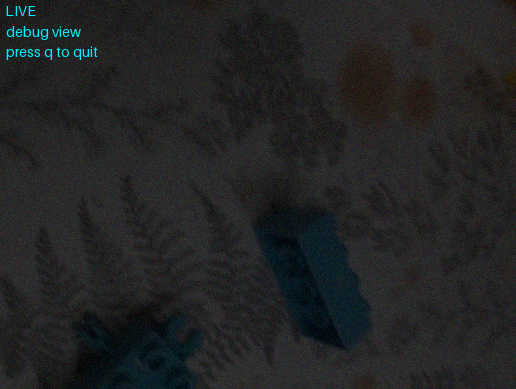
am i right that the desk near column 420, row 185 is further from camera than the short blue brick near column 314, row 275 yes
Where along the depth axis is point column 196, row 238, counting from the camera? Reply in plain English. The camera is 9.1 inches from point column 196, row 238.
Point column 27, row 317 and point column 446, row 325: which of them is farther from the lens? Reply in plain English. Point column 446, row 325.
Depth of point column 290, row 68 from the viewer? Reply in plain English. The camera is 10.1 inches from point column 290, row 68.
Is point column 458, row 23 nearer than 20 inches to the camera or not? yes
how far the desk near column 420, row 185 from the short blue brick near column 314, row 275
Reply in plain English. 4.6 inches or so.
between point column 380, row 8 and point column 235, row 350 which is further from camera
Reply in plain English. It would be point column 380, row 8.
